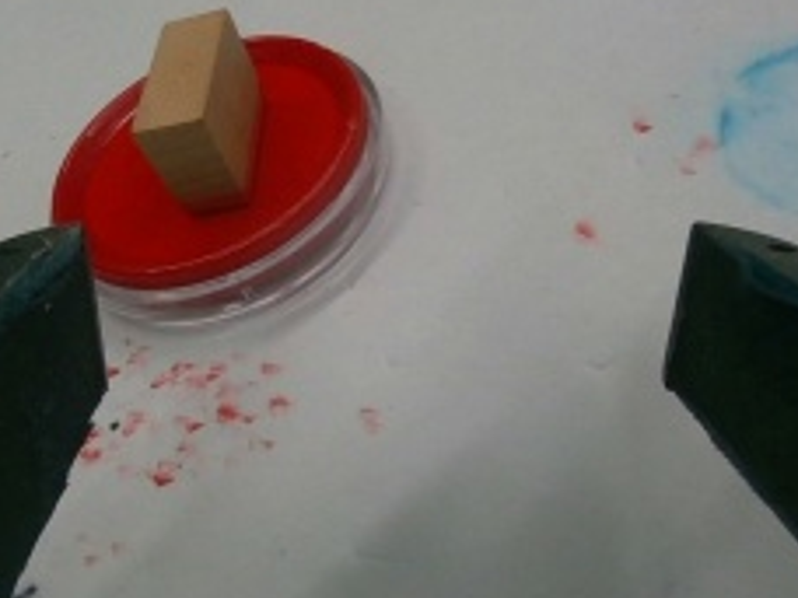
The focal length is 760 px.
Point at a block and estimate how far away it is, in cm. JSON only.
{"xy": [204, 110], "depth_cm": 14.1}
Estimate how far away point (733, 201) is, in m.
0.140
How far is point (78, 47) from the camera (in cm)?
25.0
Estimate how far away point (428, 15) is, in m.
0.202
